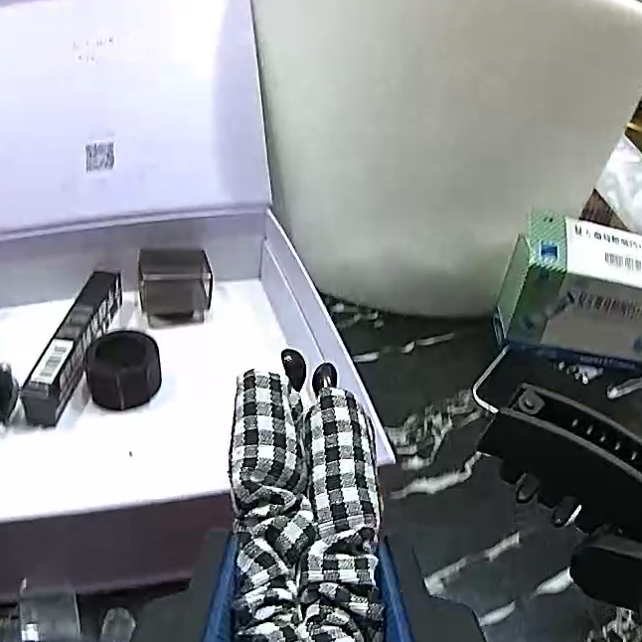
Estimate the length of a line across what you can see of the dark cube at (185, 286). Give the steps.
True size ≈ 4.6 cm
Opposite edges: (138, 287), (213, 286)
Size in pixels = √((213 - 138)² + (287 - 286)²) = 75 px
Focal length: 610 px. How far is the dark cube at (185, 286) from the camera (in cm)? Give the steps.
Depth = focal length · true size / size in pixels = 610 · 4.6 / 75 = 37.4 cm
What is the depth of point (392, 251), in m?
0.391
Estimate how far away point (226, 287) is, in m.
0.413
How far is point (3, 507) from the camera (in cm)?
27.0
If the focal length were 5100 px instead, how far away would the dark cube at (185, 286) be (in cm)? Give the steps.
Depth = focal length · true size / size in pixels = 5100 · 4.6 / 75 = 312.8 cm
